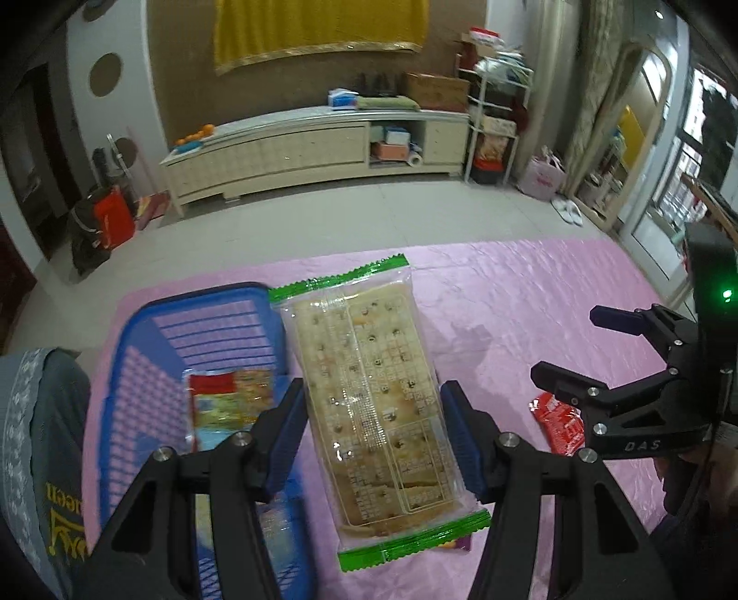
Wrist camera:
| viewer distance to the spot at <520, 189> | 150.4 cm |
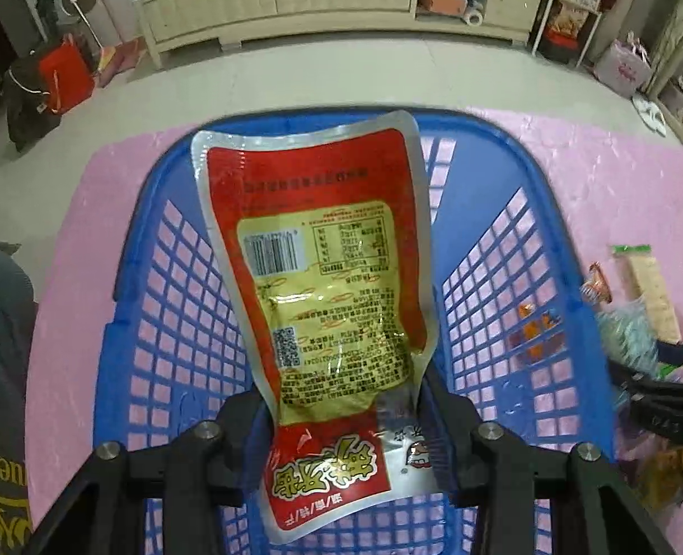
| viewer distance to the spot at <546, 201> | 12.3 cm |
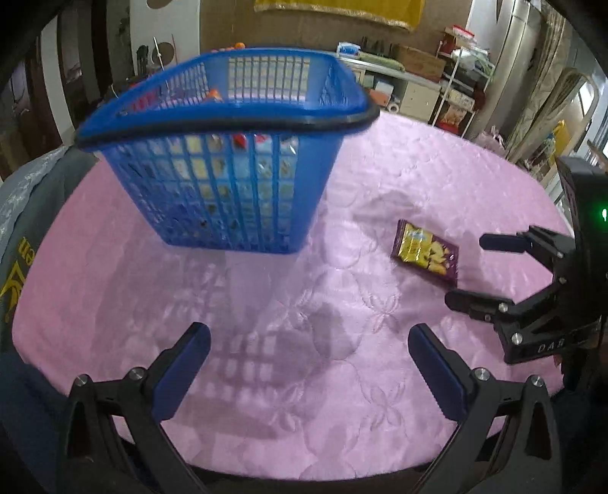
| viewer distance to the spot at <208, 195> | 12.3 cm |
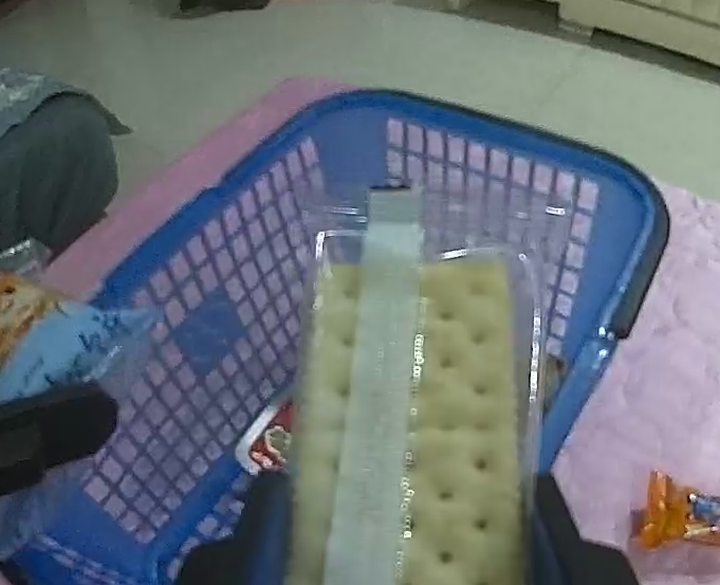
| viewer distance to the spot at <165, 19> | 184.1 cm |
